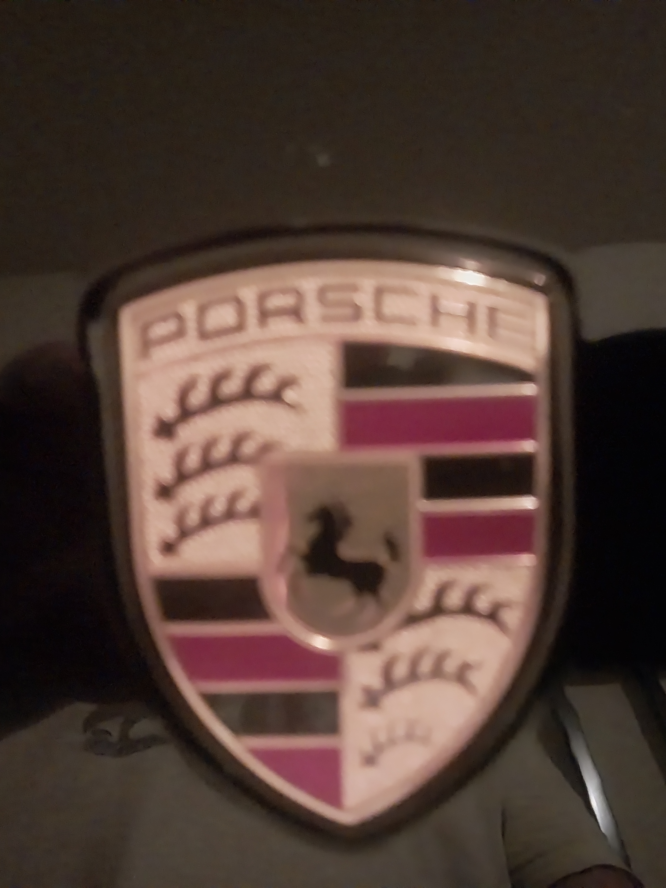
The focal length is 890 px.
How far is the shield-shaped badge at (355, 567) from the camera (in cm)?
9.7
